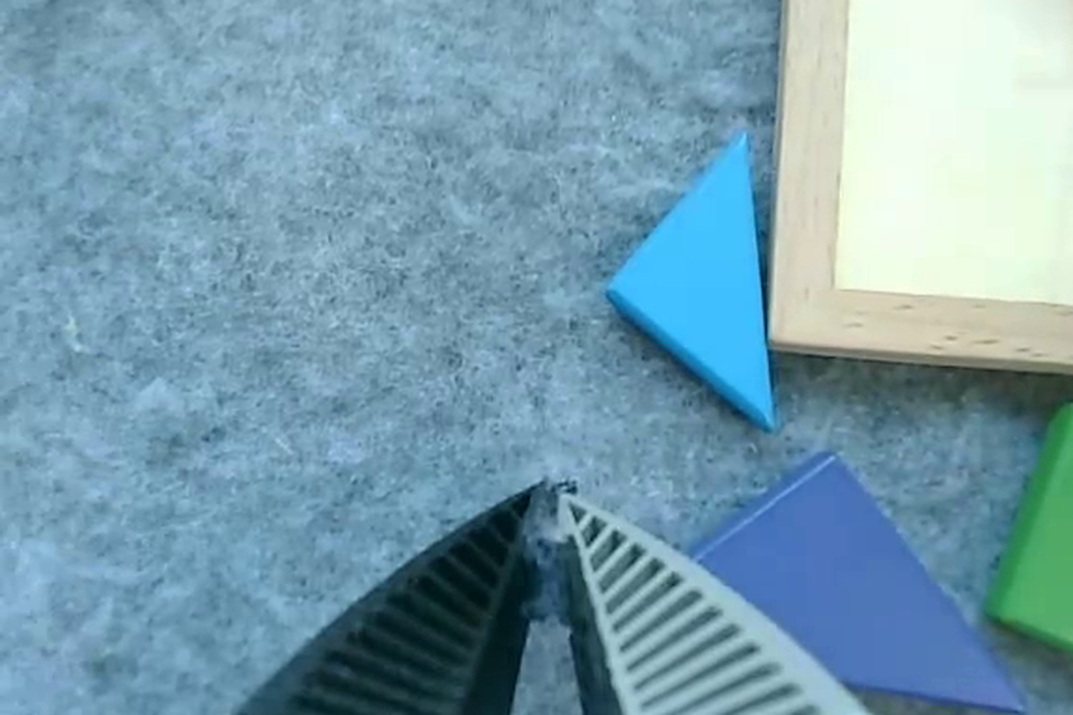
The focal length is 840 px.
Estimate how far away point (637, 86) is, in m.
0.141
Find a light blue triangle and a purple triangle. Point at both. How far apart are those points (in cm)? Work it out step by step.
Light blue triangle: at (691, 288), depth ≈ 12.7 cm
Purple triangle: at (814, 555), depth ≈ 12.0 cm
Difference in the image plane ≈ 4.2 cm
Depth difference = 12.7 - 12.0 = 0.7 cm
Total distance = sqrt(difference in the image plane^2 + depth difference^2) = sqrt(4.2^2 + 0.7^2) = 4.3 cm
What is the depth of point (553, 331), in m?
0.138
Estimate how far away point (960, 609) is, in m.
0.128
